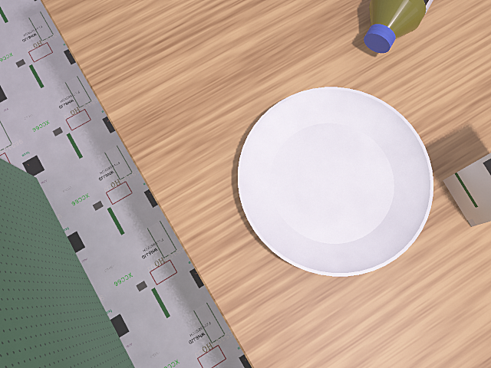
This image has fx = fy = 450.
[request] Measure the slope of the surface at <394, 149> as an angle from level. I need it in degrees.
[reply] 28 deg
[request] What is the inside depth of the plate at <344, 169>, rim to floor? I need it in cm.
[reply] 1.9 centimeters
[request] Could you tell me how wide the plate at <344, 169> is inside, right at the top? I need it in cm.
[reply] 19.0 centimeters
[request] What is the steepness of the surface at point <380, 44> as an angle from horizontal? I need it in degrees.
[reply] 90 deg
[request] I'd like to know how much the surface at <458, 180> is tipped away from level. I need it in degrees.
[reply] 90 deg
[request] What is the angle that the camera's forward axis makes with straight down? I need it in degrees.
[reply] 14 deg
